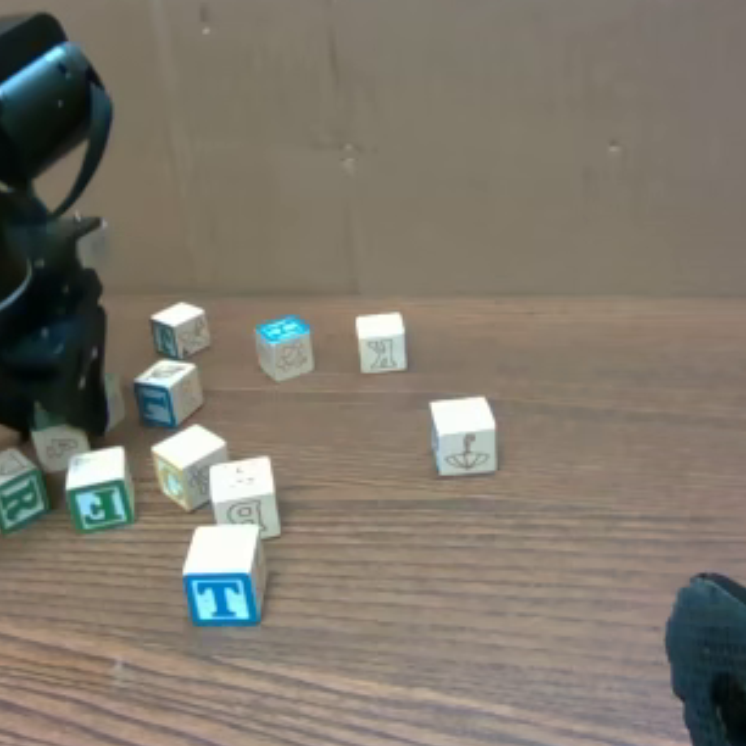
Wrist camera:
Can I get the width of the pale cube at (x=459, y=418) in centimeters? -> 3.2
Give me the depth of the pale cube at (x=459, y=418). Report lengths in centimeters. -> 41.1
